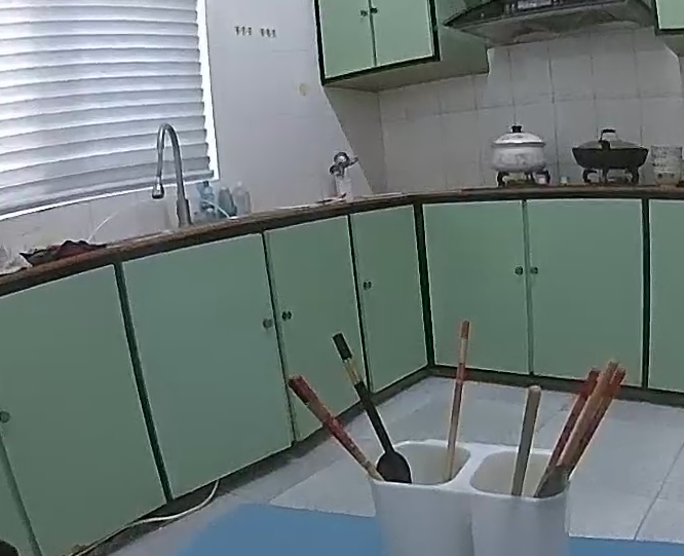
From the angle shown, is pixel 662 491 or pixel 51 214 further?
pixel 51 214

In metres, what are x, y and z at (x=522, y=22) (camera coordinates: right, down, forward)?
(0.671, -1.056, 2.319)

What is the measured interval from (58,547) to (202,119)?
5.457ft

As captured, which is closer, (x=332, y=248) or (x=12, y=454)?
(x=12, y=454)

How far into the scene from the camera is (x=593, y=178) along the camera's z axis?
2322 mm

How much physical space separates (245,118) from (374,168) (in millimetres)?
835

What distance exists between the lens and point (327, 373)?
2127 mm

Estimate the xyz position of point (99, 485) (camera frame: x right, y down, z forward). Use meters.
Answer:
(-0.648, 0.504, 1.497)

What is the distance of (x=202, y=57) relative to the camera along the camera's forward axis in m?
2.414

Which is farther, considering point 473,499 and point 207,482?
point 207,482

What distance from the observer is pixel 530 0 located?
85.39 inches

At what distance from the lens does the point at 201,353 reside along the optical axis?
175.0cm

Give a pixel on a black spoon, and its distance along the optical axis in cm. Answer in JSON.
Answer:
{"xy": [389, 454], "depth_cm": 46.9}

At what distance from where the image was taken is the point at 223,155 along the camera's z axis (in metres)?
2.502

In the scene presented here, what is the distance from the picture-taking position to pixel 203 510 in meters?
1.698

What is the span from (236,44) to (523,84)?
4.110 ft

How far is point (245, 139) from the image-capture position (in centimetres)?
259.1

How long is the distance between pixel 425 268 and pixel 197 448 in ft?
4.147
